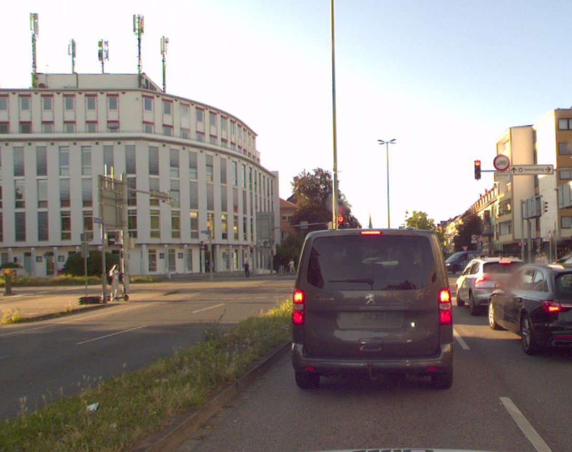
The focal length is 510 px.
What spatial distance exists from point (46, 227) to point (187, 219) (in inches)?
577

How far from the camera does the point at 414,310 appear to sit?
5.37 m

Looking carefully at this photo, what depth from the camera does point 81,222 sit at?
62.7 metres

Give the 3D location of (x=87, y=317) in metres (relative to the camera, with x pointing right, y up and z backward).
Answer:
(-6.05, -2.91, -17.70)

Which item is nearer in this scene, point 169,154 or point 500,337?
point 500,337

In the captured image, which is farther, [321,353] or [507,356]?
[507,356]

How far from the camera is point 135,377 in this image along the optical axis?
6334 mm

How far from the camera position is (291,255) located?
7942 cm

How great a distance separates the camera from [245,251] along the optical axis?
76.5m

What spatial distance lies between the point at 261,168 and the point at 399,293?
75594mm

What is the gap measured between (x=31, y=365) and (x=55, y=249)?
190ft

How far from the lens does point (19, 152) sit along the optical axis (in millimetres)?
64035

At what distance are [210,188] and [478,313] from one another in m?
57.0

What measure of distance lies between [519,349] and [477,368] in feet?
5.34

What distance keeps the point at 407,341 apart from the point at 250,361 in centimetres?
257

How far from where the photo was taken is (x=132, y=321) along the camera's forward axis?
15.3 meters

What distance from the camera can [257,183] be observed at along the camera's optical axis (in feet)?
260

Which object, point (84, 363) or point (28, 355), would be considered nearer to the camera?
point (84, 363)

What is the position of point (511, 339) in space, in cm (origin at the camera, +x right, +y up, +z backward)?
(422, -208, -882)

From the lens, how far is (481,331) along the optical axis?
9.93 m

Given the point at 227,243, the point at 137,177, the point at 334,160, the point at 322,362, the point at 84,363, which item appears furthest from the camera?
the point at 227,243

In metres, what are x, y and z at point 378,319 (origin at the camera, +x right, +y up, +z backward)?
(1.04, -1.01, -5.49)

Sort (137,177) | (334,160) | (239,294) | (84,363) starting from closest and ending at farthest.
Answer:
(84,363)
(334,160)
(239,294)
(137,177)
